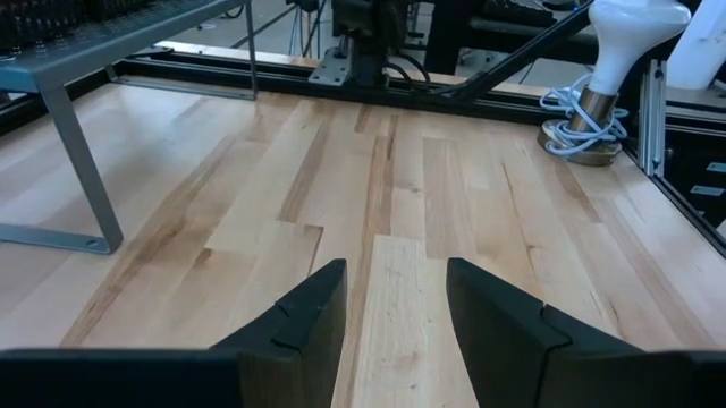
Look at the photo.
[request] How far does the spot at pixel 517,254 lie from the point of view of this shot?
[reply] I'd estimate 30.6cm.
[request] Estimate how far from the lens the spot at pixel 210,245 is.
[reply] 28.5cm, roughly.
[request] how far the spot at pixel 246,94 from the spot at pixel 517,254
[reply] About 41.5cm apart.
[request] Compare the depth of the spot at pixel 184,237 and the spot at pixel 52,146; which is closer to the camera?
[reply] I'd say the spot at pixel 184,237.
